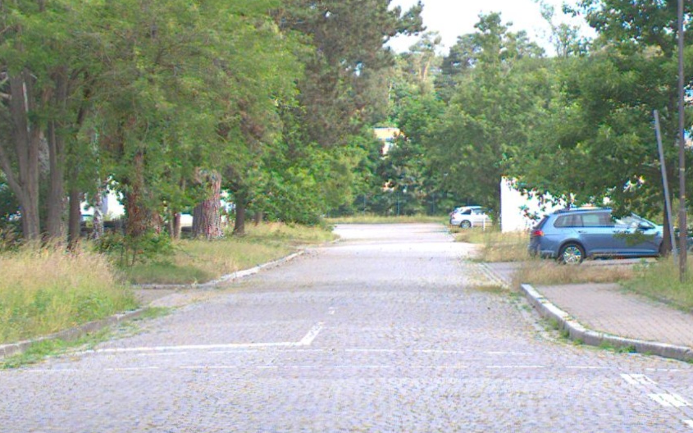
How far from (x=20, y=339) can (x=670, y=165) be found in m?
25.7

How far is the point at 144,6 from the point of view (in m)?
53.9

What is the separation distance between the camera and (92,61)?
180 ft

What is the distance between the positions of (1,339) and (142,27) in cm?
2554

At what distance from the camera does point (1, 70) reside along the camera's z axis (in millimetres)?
54994

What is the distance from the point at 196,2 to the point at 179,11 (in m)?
0.37

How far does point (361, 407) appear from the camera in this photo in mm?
20204

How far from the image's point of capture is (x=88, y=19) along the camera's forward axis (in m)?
56.2

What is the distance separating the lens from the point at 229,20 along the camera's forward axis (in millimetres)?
53423

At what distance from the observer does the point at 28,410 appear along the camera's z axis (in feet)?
67.0

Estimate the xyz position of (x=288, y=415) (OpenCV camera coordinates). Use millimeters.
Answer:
(-403, 1360, 19369)

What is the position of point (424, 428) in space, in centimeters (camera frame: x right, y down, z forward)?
(51, 137, 1828)

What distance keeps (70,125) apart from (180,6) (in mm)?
4663

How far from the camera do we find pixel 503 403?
20785 mm

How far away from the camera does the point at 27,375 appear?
2471 cm

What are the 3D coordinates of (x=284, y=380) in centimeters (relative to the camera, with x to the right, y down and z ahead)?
(-51, 135, 2321)
